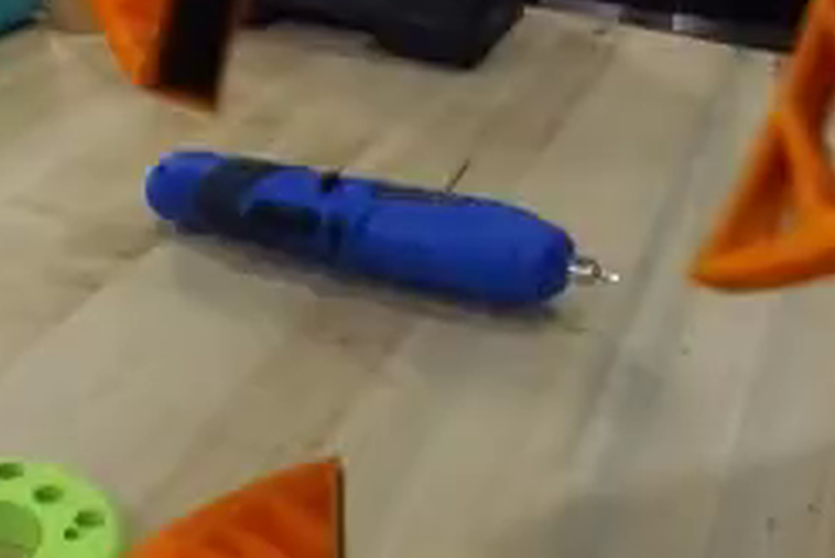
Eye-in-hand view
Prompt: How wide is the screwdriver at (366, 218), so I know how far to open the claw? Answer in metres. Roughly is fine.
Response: I'd estimate 0.05 m.

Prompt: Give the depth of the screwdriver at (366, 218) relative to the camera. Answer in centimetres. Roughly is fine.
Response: About 57 cm from the camera.

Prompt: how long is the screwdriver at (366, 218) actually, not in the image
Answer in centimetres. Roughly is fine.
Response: Roughly 23 cm at its longest.

